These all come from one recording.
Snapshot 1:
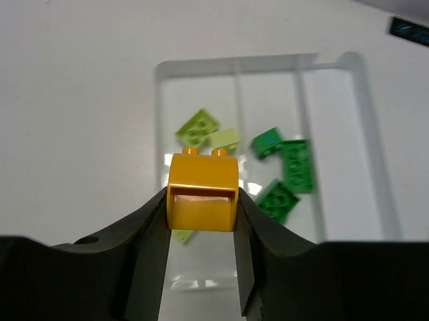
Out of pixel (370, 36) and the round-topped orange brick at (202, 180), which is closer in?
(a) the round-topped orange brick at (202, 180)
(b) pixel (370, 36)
a
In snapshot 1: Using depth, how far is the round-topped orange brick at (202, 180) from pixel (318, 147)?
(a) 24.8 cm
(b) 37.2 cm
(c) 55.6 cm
a
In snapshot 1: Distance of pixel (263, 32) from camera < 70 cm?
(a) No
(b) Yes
b
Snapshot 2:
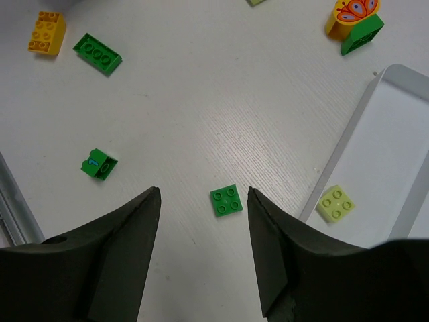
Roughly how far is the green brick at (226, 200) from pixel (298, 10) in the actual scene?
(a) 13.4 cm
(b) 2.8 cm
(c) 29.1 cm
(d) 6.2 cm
c
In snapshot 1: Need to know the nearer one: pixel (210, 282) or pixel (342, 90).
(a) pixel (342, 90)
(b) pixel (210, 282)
b
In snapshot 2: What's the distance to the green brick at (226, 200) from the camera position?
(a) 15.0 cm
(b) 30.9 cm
b
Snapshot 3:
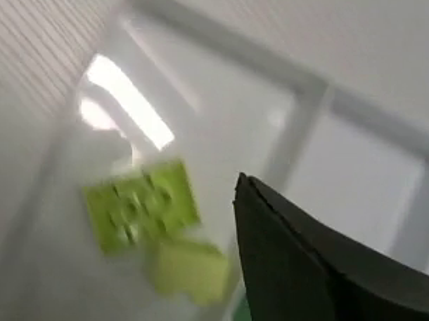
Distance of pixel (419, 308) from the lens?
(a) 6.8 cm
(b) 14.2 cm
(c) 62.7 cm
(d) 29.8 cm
a
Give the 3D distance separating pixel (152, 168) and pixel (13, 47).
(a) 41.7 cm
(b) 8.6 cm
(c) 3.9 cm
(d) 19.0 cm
b
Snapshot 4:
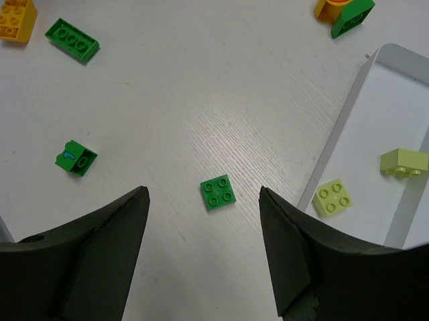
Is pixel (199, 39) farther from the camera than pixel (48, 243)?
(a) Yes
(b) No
a
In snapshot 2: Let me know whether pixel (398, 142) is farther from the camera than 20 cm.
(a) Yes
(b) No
a
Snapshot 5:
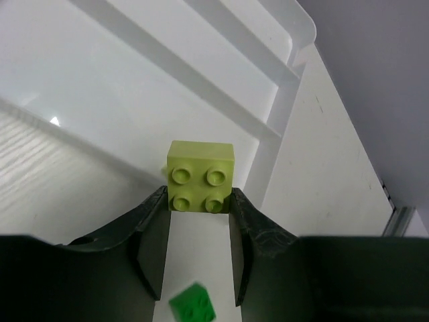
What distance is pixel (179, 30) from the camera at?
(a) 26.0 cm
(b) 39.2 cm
a
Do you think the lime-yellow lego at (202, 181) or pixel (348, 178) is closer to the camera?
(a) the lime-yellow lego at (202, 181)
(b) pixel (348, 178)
a
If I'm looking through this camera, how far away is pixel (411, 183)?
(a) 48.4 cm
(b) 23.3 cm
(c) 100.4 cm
a
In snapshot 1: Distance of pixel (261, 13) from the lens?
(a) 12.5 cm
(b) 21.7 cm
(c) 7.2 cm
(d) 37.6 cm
d
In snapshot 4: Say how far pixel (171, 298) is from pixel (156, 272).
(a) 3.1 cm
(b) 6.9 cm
a
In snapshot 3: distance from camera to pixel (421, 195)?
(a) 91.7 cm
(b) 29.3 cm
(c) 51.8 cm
b
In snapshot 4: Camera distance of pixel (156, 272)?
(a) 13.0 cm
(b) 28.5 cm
b
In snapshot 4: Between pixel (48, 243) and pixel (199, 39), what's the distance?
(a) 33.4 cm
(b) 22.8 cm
a
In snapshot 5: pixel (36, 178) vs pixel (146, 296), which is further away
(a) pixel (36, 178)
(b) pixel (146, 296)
a
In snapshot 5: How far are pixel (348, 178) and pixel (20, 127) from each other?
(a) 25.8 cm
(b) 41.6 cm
b
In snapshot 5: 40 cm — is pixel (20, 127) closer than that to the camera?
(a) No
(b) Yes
b
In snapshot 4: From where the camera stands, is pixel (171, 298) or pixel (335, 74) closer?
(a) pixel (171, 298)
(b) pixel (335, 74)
a
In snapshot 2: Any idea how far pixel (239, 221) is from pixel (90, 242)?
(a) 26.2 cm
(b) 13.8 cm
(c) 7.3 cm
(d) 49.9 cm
a
